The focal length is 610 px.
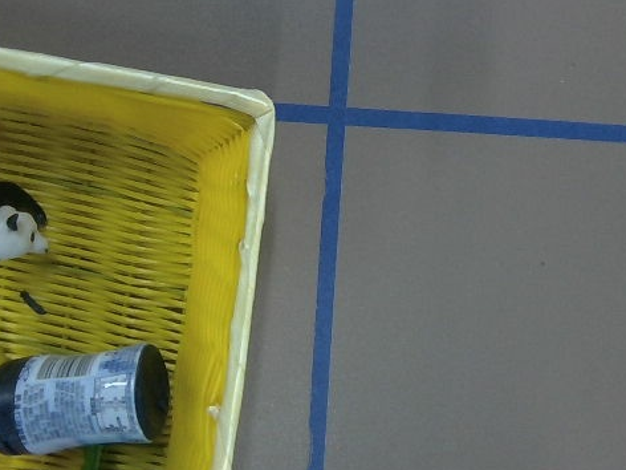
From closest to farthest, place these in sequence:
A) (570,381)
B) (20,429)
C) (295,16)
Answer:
(20,429) → (295,16) → (570,381)

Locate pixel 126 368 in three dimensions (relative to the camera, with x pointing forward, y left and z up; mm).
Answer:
(299, 90, -64)

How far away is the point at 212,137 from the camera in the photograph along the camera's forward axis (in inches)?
11.58

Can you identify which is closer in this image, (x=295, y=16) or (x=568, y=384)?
(x=295, y=16)

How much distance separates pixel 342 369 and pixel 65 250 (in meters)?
0.17

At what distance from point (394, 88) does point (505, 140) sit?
0.07m

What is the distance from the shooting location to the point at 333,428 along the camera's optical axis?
35.6 centimetres

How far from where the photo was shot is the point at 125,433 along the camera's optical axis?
0.30 metres

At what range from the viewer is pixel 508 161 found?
0.35 m

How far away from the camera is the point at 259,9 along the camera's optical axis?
335mm

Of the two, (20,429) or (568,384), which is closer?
(20,429)

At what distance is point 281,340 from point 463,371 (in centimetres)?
10.7

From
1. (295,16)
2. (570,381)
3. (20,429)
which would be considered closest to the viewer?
(20,429)

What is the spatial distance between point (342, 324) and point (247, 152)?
12.6 cm

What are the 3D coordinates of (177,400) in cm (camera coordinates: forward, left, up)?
(33.6, 7.4, -9.0)

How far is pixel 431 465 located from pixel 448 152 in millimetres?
182

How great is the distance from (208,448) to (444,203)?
0.590 ft

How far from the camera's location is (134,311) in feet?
1.11

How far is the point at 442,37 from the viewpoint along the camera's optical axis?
34.0 cm

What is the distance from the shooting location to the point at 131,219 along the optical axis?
33.4cm

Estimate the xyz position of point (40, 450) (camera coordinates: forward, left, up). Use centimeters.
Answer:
(30.5, 13.3, -10.6)

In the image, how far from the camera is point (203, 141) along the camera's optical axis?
0.30 metres
